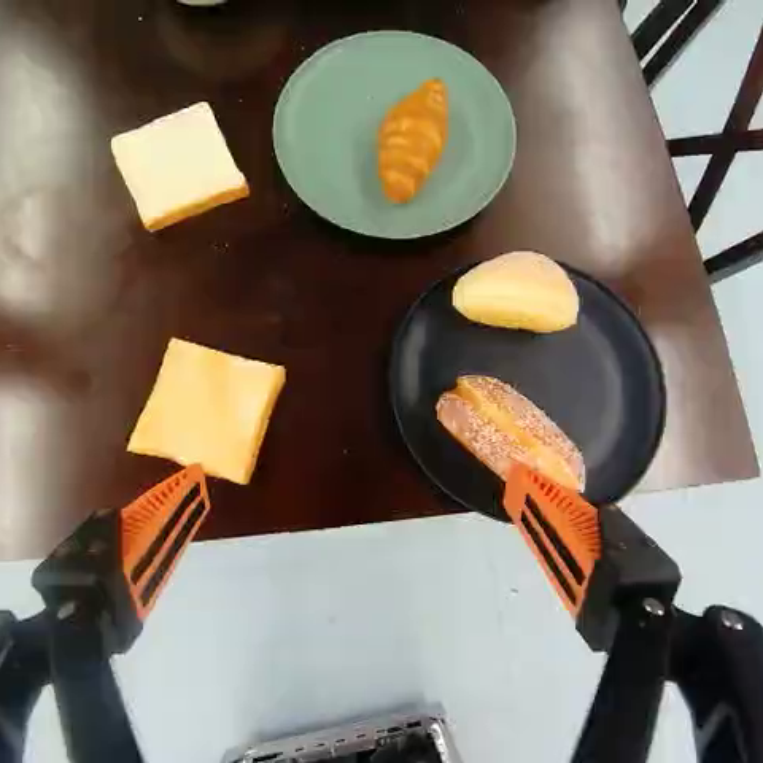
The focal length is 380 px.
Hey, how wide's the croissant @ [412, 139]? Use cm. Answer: approximately 6.6 centimetres
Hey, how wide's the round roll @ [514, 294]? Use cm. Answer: approximately 6.6 centimetres
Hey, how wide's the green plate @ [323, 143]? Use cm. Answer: approximately 25.9 centimetres
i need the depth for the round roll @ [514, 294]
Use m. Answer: approximately 0.323 metres
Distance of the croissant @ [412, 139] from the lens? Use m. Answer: approximately 0.366 metres
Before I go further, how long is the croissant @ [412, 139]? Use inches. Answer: approximately 4.5 inches
